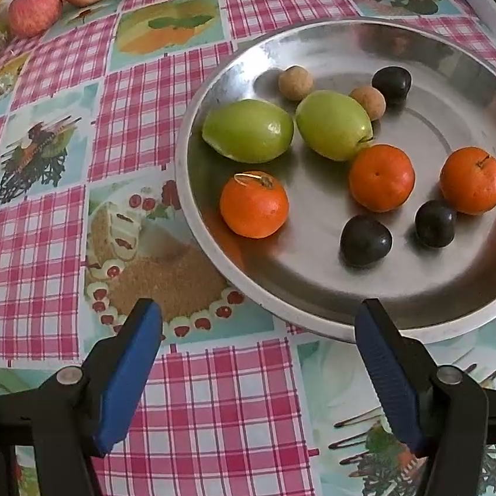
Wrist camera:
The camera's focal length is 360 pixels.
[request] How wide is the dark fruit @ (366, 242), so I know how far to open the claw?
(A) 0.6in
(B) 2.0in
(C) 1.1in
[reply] (C) 1.1in
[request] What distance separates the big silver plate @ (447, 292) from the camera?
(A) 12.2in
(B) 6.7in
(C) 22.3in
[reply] (B) 6.7in
